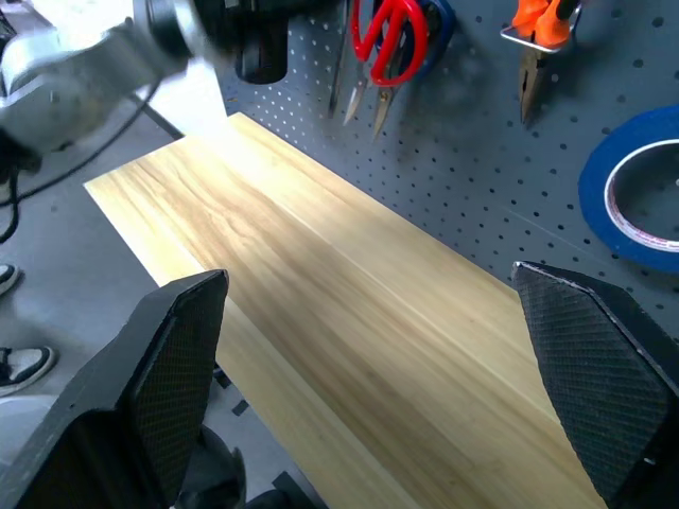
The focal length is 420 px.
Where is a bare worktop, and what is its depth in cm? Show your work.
Location: (349, 339)
Opposite edges: (258, 413), (462, 257)
Span in pixels = √((462 − 258)² + (413 − 257)²) = 257 px
Real span ≈ 28.9 cm
Distance from the camera = focal length × real span ÷ span in pixels = 420 × 28.9 ÷ 257 = 47.2 cm
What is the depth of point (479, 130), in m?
0.393
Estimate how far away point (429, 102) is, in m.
0.420
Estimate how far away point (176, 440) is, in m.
0.072
